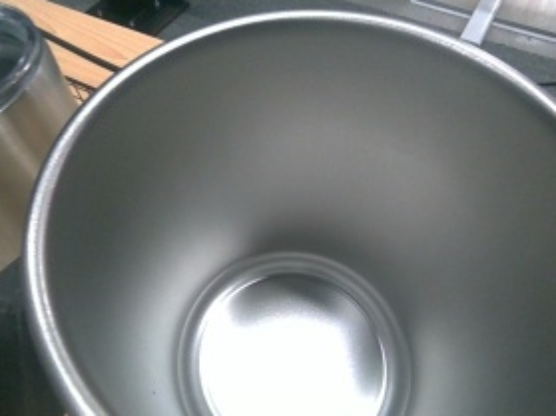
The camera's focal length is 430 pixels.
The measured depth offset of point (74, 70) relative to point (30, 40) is 24 centimetres.
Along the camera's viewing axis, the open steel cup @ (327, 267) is 13 centimetres out.
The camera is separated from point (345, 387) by 11 centimetres.
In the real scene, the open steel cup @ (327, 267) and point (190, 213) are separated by 5 centimetres, point to point.
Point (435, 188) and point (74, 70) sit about 40 centimetres from each other.
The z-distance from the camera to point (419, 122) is 9 centimetres.
